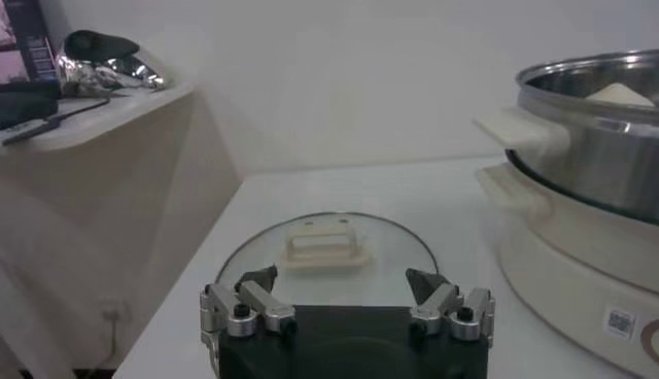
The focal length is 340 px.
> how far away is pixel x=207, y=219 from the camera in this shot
81.8 cm.
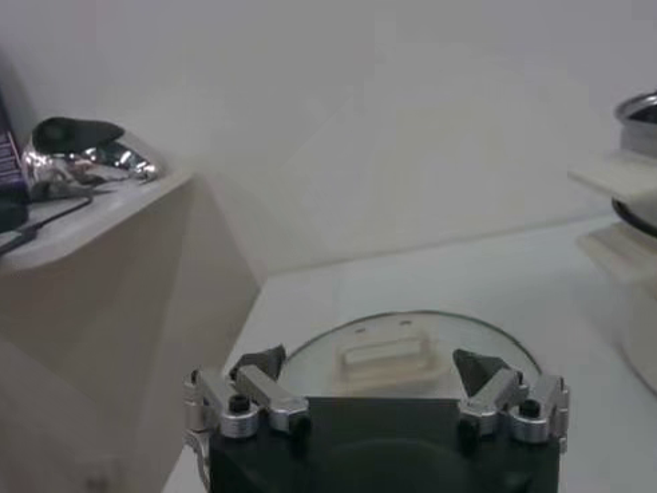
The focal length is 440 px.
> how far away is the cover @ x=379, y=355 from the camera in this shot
38.9 cm.
